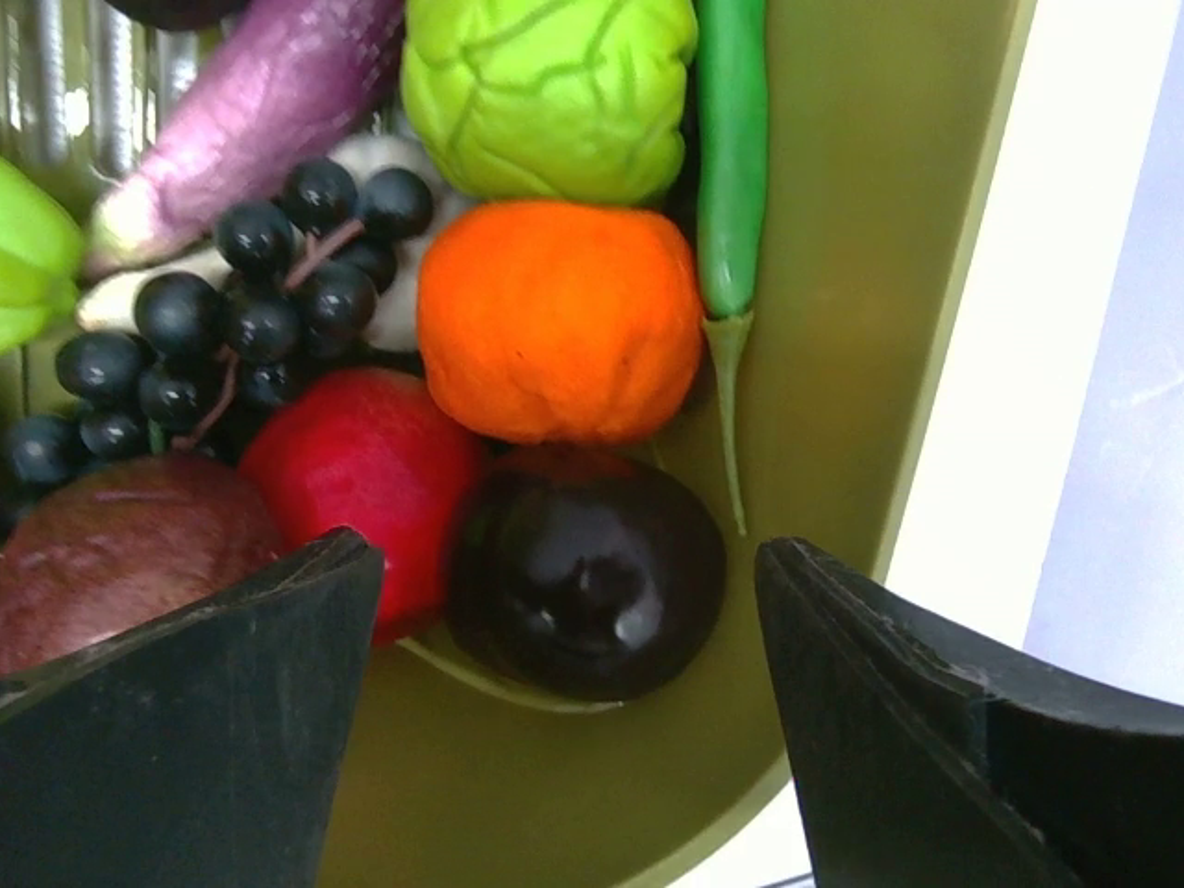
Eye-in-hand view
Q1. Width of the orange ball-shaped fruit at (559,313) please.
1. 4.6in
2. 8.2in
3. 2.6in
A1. 3.

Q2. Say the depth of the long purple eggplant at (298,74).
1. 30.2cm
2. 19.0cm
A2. 2.

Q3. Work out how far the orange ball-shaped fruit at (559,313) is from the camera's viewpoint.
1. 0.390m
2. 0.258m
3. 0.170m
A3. 3.

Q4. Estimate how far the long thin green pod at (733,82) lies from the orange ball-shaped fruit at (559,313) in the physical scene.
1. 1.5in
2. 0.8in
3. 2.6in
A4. 3.

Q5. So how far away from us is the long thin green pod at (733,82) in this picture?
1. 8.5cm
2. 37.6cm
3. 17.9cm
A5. 3.

